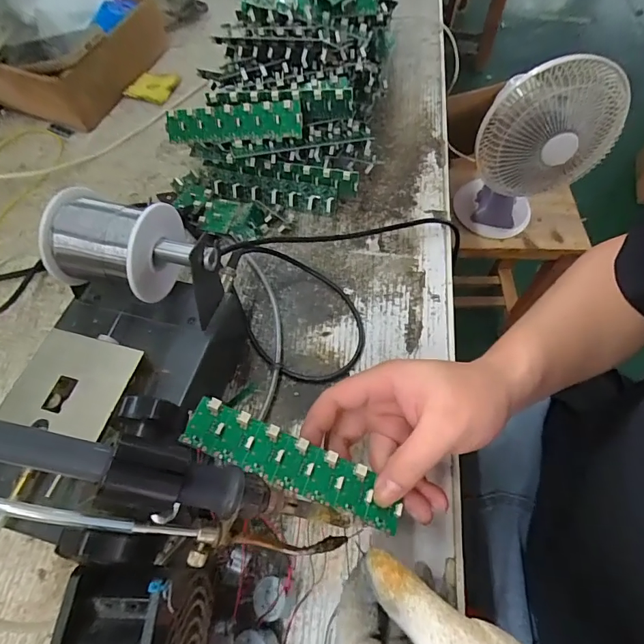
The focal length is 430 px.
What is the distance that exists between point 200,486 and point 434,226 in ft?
1.105

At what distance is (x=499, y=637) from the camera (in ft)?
0.647

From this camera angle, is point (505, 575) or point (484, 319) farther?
point (484, 319)

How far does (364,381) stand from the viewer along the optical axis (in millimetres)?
279

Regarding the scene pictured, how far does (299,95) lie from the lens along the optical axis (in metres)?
0.384

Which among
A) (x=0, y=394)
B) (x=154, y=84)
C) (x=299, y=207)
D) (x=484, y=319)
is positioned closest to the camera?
(x=0, y=394)

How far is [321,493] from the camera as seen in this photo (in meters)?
0.254

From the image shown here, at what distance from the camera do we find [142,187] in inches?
18.35

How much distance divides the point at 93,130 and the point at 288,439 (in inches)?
18.12

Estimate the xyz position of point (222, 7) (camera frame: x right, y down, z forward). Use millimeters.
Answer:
(-152, -478, 648)

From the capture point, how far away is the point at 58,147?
49.9 cm

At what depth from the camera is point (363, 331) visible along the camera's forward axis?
0.376 meters

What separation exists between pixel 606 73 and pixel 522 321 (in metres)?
0.466

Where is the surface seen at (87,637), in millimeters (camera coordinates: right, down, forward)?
(-99, 133, 180)

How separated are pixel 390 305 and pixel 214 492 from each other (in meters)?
0.247

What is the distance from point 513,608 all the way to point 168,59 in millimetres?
731

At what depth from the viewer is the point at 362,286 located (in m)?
0.399

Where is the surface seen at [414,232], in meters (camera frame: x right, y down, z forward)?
(0.093, -0.089, 0.428)

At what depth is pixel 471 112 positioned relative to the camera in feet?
3.770

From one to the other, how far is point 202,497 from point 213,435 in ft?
0.237

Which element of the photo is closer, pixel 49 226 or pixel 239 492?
pixel 239 492

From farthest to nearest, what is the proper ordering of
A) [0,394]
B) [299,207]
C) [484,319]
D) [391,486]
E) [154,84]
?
[484,319], [154,84], [299,207], [0,394], [391,486]

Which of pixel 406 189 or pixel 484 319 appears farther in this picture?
pixel 484 319
